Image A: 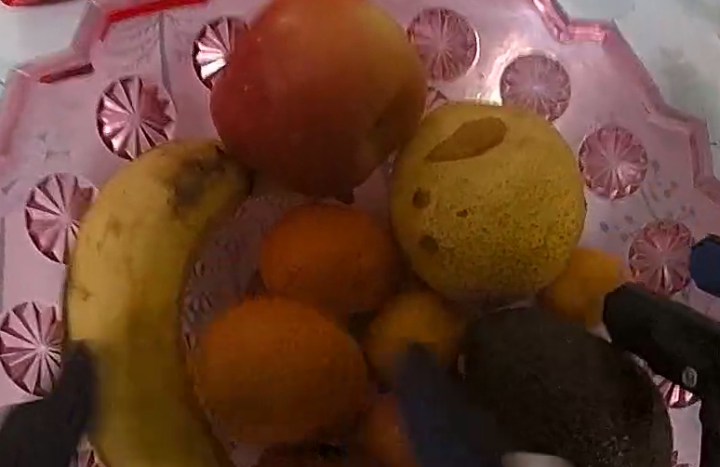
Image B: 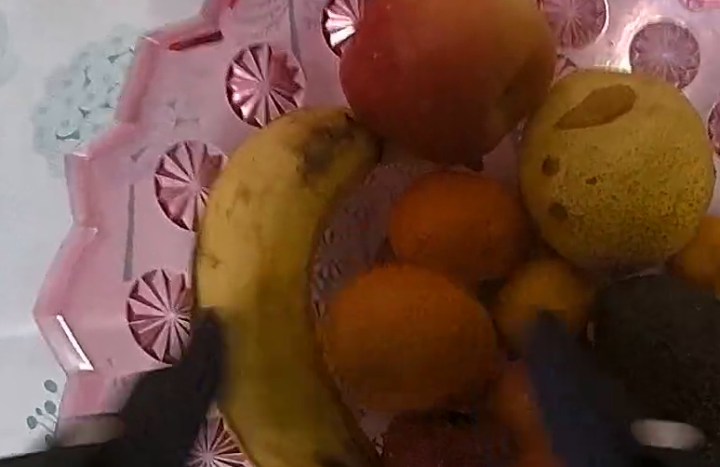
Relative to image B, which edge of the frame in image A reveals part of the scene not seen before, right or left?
right
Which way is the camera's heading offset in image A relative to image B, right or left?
right
